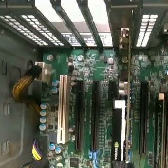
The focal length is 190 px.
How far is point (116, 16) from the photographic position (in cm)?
15.4

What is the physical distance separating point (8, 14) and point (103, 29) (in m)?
0.084

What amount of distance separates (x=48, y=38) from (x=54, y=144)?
5.16 inches

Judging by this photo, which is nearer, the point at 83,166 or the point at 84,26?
the point at 84,26

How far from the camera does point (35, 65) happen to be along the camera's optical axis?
23.8 centimetres

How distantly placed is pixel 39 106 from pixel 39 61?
61mm

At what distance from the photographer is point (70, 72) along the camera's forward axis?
0.832 ft

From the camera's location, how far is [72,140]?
24.3cm

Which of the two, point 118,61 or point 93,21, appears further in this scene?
point 118,61

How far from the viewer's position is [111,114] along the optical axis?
0.772ft

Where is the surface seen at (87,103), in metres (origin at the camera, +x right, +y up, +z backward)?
(0.004, -0.025, -0.244)

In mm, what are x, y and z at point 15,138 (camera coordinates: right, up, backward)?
(-76, -61, -216)

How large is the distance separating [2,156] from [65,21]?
14.6 cm

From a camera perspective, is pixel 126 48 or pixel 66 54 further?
pixel 66 54

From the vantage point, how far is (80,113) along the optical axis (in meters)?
0.243

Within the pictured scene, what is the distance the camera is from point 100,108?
0.239 meters

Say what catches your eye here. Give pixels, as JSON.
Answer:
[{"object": "gpu", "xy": [123, 128]}]

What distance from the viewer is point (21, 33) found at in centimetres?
21.0
